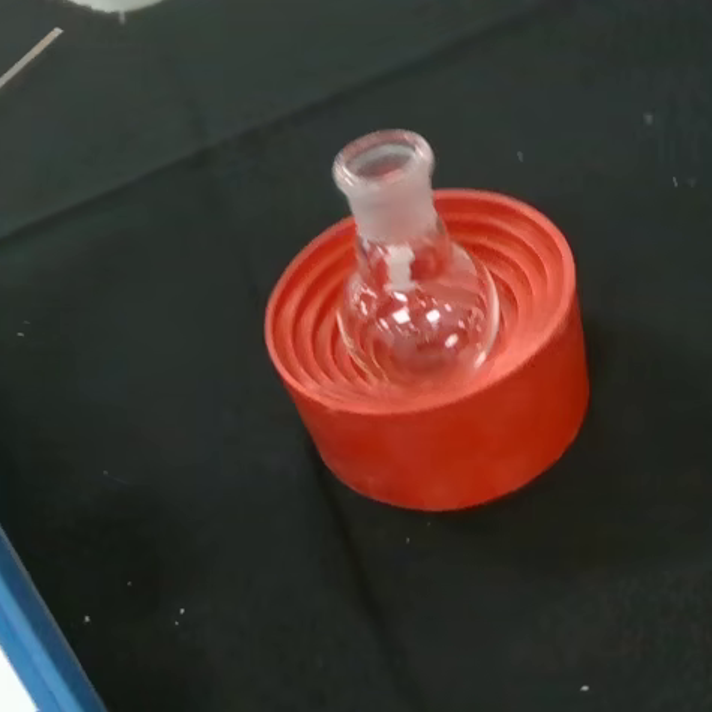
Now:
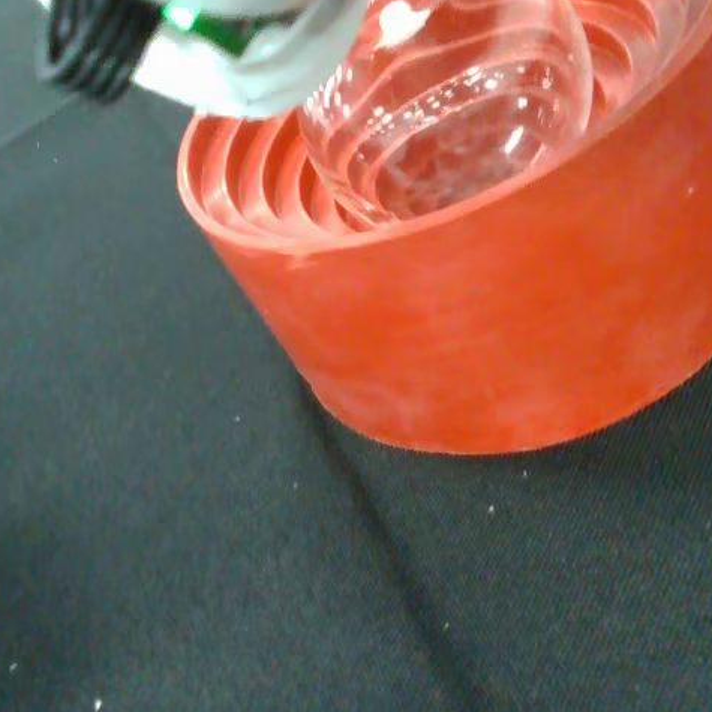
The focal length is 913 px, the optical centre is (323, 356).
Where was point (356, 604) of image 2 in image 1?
[331, 579]
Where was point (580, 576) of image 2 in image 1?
[446, 582]
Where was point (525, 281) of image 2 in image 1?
[441, 440]
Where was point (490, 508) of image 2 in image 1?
[408, 539]
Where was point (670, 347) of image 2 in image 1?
[511, 472]
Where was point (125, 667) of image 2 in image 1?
[200, 594]
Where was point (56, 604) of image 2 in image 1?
[156, 551]
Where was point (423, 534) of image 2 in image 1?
[371, 547]
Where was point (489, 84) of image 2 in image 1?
[443, 312]
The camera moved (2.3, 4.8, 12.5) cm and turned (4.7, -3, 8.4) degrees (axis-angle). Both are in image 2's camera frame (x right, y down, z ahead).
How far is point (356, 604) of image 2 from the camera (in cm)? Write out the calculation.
Same point in image 1: (331, 579)
Lens distortion: small
Without the rotation = (331, 579) rotated by (-4.7, 3, -8.4) degrees = (418, 653)
Parallax in x = 418 − 356 = 62 px
Pixels from centre = 418 − 323 = 95 px
Depth = (focal length × move right − pixels from centre × move ahead) / parallax = (913 × 2.3 − 95 × 12.5) / 62 = (2099.9 − 1187.5) / 62 = 912.4 / 62 = 14.7 cm
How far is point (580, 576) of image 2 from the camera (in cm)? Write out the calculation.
Same point in image 1: (446, 582)
Lens distortion: small
Without the rotation = (446, 582) rotated by (-4.7, 3, -8.4) degrees = (537, 641)
Parallax in y = 641 − 576 = 65 px
Pixels from centre = 641 − 356 = 285 px
Depth = (focal length × move down − pixels from centre × move ahead) / parallax = (913 × 4.8 − 285 × 12.5) / 65 = (4382.4 − 3562.5) / 65 = 819.9 / 65 = 12.6 cm
